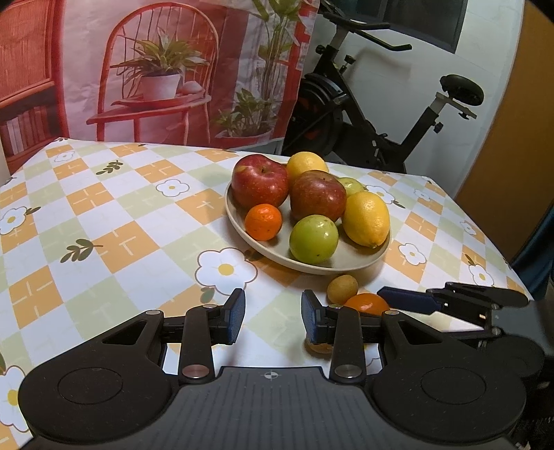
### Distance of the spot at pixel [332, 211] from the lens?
approx. 261 millimetres

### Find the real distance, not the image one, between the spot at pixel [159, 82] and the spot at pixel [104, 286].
approx. 730 millimetres

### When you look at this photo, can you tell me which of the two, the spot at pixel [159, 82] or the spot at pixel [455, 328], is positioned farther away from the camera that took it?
the spot at pixel [159, 82]

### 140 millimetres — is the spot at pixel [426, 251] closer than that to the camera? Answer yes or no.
no

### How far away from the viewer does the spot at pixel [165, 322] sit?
approx. 95 millimetres

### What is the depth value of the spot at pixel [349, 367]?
approx. 60 millimetres

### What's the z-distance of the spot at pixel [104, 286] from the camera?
approx. 188 millimetres

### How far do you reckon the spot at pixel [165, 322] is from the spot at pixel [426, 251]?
approx. 334 millimetres

